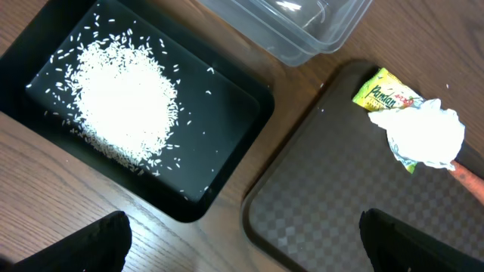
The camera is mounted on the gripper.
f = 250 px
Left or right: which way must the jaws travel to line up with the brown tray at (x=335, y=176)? right
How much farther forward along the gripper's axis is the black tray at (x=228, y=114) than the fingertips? Something like 23.4 cm.
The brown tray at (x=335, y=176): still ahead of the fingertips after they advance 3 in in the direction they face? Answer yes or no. Yes.
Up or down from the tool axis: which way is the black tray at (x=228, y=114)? Go down.
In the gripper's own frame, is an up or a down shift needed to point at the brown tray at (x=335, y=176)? Move down.
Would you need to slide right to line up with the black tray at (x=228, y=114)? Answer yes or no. No.
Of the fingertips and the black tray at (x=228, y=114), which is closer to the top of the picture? The black tray at (x=228, y=114) is closer to the top edge than the fingertips.
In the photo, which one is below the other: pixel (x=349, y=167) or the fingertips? In the photo, the fingertips are below pixel (x=349, y=167).
